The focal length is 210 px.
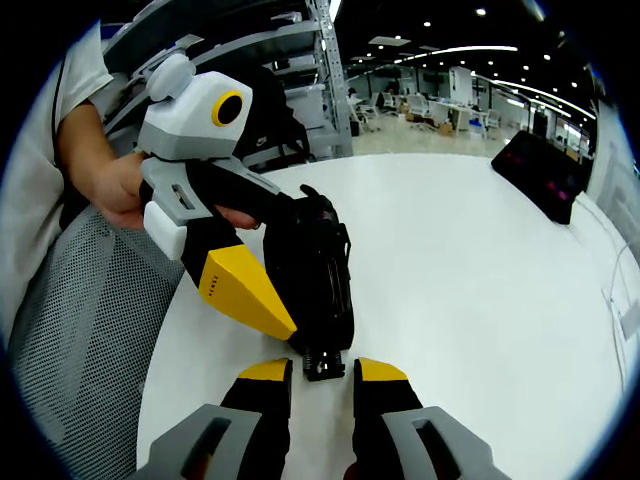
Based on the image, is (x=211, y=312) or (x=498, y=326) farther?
(x=211, y=312)

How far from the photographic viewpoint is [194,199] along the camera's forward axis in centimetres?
9.7

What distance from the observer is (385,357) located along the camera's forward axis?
0.430 feet

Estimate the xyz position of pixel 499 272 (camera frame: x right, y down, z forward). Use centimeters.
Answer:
(17.8, 1.8, 15.8)

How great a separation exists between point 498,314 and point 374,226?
162 mm

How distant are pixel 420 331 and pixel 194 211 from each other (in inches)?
6.53

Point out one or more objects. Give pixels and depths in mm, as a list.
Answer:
- small blade hook (323, 365): 120 mm

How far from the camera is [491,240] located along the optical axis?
0.190 meters

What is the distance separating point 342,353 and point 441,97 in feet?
19.748

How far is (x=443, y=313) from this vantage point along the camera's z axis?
0.478 ft

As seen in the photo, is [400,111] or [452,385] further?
[400,111]

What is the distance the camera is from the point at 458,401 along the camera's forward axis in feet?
0.309

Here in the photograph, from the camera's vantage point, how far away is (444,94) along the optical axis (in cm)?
354.5

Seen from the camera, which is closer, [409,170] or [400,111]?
[409,170]

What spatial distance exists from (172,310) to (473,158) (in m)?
0.639

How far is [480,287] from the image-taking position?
0.503 ft

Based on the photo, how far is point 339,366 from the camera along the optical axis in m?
0.119

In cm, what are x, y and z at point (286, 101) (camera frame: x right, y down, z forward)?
(-17.7, -74.6, 82.2)
